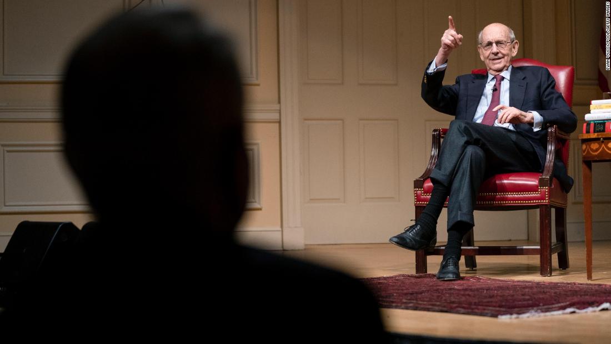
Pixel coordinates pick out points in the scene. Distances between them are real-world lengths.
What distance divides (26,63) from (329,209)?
2.34 metres

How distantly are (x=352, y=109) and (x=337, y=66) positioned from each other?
0.32 m

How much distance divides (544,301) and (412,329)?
0.83m

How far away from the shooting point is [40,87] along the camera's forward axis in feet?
29.7

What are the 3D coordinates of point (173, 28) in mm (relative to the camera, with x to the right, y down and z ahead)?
(-70, -76, 767)

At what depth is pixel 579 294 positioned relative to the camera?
457 centimetres

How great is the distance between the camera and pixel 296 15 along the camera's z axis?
383 inches

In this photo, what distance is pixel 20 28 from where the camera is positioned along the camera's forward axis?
9109 millimetres

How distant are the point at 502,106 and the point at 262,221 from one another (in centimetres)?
389

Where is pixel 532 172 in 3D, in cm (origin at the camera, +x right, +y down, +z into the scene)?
(99, 0, 636)

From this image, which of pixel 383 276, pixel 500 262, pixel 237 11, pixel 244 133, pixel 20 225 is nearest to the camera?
pixel 244 133

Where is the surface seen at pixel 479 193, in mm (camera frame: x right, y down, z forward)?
(734, 91, 6133)

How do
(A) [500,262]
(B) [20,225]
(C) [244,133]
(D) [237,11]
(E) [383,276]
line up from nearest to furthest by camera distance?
1. (C) [244,133]
2. (B) [20,225]
3. (E) [383,276]
4. (A) [500,262]
5. (D) [237,11]

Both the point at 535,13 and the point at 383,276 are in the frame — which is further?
the point at 535,13

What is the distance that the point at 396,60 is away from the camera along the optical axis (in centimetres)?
1028

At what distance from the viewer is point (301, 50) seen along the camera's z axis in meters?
10.0

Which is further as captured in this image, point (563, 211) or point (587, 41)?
point (587, 41)

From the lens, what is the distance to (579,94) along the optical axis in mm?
10586

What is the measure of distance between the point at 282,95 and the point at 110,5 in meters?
1.26

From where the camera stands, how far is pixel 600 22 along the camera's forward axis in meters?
10.7

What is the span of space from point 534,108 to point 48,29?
3.82 metres

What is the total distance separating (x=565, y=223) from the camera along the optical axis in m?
6.73

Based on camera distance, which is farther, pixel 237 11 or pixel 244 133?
pixel 237 11
